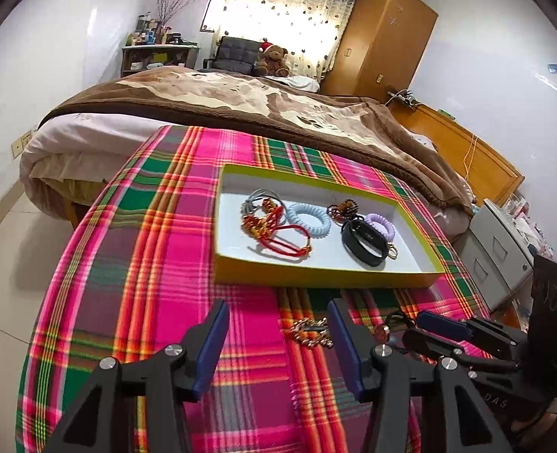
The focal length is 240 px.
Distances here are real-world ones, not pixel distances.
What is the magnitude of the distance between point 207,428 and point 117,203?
0.23 m

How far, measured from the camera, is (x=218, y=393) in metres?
0.12

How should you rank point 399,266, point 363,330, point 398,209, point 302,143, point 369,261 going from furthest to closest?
point 302,143
point 398,209
point 399,266
point 369,261
point 363,330

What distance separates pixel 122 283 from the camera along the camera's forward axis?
0.15m

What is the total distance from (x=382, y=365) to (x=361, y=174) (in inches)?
17.82

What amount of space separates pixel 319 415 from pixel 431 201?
852 millimetres

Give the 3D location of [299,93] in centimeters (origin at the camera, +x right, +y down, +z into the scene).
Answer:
(15.9, -101.3, 157.9)

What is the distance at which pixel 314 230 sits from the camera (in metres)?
0.26

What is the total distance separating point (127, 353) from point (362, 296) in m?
0.22

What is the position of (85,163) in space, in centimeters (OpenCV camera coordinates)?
(-48.5, -17.0, 43.1)

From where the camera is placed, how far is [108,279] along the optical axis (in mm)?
150

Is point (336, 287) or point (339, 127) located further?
point (339, 127)

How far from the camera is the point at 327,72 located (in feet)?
7.30

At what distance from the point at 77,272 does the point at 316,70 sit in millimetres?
2807

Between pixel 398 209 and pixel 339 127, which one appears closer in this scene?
pixel 398 209

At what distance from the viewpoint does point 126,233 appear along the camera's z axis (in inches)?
7.40

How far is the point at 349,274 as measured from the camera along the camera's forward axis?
198 mm

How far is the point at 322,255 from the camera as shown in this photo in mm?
245

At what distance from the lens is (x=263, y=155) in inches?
15.33

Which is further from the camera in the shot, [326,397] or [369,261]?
[369,261]

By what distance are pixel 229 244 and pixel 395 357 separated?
17.8cm

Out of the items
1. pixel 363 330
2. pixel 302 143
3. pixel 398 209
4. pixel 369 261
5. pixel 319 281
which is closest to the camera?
pixel 363 330

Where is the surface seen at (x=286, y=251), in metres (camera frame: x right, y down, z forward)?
(0.008, 0.025, 0.232)
